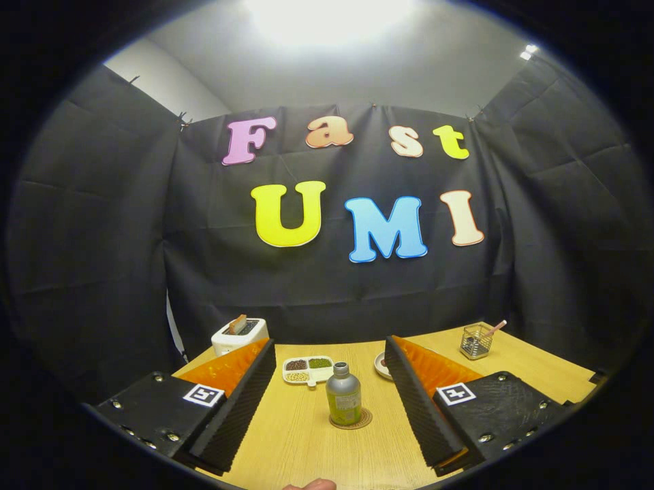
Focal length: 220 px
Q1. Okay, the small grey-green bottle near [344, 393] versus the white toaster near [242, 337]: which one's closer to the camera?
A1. the small grey-green bottle

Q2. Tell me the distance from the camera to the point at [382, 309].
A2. 82.2 cm

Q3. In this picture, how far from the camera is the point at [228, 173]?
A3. 88.3 cm

